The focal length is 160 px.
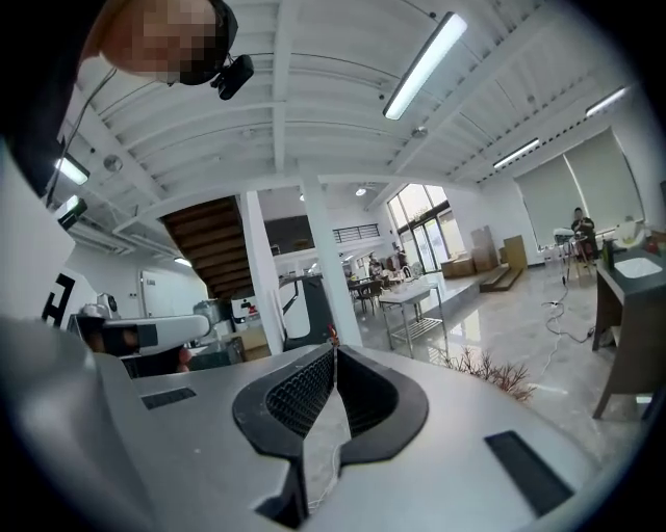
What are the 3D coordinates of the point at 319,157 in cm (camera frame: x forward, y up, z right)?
(192.7, 157.1, -20.7)

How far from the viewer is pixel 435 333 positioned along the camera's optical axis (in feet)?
6.61

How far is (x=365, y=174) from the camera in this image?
218.8 cm

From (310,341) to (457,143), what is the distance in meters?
4.01

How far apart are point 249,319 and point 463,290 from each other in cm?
378.1

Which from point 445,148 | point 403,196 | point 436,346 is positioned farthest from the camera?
point 403,196

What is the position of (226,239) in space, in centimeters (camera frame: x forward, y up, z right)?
(241.5, 51.9, -190.6)

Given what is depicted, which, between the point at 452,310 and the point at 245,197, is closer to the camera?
the point at 245,197

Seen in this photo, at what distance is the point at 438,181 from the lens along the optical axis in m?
2.75

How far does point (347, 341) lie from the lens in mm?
1720

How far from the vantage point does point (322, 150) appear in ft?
5.90

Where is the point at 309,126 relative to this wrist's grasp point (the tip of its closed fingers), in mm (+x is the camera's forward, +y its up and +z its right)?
(1267, 1641, -272)

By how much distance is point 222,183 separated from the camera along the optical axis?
1.53 meters

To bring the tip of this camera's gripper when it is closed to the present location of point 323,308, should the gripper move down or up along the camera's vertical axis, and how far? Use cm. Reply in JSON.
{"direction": "down", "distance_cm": 49.2}

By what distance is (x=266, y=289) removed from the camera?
2.15 metres

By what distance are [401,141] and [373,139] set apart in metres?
0.48

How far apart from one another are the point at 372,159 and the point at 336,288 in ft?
6.87

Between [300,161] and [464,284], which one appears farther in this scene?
[464,284]

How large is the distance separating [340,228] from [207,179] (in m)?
4.71

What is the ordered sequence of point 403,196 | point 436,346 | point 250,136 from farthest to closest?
1. point 403,196
2. point 436,346
3. point 250,136

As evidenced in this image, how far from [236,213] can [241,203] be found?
0.45 meters

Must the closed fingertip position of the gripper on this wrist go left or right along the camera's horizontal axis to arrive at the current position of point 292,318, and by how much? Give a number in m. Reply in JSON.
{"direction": "left", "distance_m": 0.562}

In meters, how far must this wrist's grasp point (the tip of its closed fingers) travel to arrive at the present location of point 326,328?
2.12

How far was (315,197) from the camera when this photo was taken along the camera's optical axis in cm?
187.5

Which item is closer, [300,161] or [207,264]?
[300,161]

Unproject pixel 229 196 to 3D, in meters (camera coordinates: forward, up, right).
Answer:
(1.938, 1.064, -1.551)

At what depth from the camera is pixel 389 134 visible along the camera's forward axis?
1674 mm
